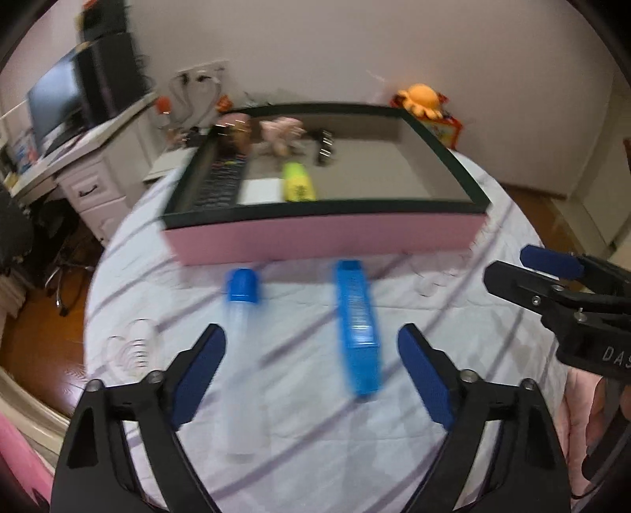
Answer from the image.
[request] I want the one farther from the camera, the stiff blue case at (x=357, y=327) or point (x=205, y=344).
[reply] stiff blue case at (x=357, y=327)
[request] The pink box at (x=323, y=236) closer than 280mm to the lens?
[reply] Yes.
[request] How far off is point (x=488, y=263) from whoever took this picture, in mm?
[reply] 197
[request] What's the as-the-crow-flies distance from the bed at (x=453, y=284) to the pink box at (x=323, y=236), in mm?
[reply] 121
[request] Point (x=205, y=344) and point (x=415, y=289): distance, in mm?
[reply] 160
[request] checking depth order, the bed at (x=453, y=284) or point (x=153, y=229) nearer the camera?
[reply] bed at (x=453, y=284)
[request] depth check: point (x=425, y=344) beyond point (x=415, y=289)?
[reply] No.
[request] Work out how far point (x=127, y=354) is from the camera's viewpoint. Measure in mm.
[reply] 143
